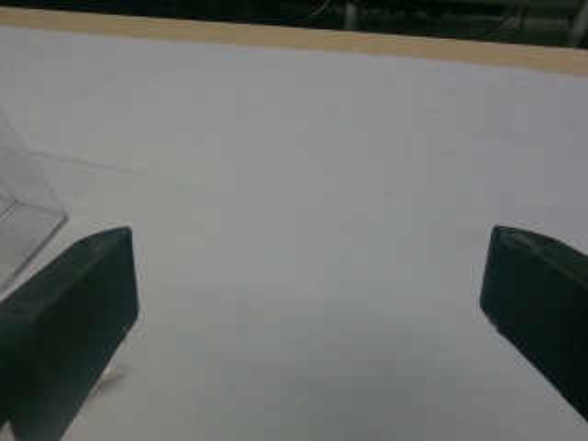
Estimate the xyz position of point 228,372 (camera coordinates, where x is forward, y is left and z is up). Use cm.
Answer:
(16.7, 2.8, -6.4)

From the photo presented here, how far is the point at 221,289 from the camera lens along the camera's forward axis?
194 millimetres

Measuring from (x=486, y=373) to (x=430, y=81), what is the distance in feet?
0.737

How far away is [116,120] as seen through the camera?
0.972 feet

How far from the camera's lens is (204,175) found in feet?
0.819

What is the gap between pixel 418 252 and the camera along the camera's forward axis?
20.5 cm

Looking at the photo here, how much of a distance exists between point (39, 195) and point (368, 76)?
0.247 metres

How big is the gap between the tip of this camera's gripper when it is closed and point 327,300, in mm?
83

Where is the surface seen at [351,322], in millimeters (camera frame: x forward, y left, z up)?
(181, -26, -46)

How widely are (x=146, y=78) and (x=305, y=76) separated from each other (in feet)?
0.452

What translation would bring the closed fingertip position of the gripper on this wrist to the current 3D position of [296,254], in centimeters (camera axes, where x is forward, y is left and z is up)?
(9.4, 0.1, -1.1)

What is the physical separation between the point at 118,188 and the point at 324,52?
0.706 ft

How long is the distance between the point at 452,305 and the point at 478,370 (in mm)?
30

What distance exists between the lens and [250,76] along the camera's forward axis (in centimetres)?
32.9

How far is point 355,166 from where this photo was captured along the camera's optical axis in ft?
0.819

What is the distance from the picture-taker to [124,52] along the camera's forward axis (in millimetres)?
374

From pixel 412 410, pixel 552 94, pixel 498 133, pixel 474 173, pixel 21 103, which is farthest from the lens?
pixel 21 103

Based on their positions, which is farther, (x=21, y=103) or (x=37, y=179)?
(x=21, y=103)

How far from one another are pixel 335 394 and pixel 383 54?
12.51 inches

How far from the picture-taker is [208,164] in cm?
25.7

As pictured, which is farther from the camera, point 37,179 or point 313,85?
point 313,85

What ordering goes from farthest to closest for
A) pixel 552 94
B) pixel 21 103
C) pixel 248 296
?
pixel 21 103, pixel 552 94, pixel 248 296

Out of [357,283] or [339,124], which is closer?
[357,283]

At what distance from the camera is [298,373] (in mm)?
166

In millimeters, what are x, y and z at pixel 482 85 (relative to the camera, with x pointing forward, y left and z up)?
(304, -140, 100)

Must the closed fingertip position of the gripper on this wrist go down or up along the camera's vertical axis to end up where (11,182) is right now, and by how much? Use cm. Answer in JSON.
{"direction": "up", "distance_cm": 2.5}

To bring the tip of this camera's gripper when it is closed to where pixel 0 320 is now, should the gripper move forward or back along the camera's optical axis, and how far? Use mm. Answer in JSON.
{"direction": "back", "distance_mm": 57}
